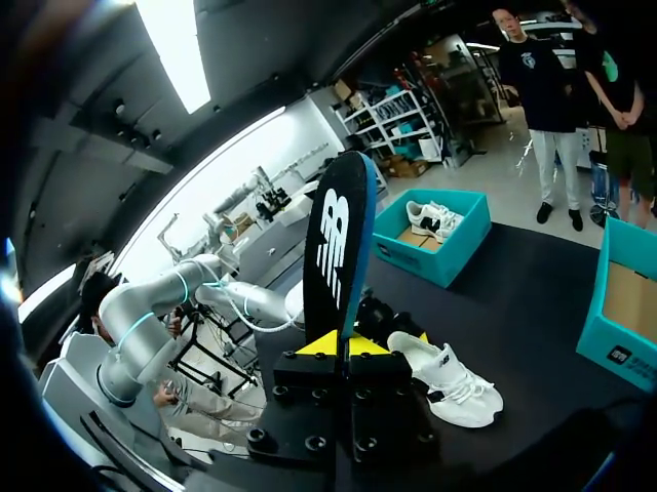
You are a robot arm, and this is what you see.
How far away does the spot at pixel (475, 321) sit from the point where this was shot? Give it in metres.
0.44
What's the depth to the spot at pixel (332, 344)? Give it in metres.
0.10
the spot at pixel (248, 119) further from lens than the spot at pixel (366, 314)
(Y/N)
Y.
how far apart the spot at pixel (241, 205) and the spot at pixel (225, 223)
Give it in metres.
3.08
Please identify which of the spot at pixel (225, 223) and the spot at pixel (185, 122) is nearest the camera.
spot at pixel (225, 223)
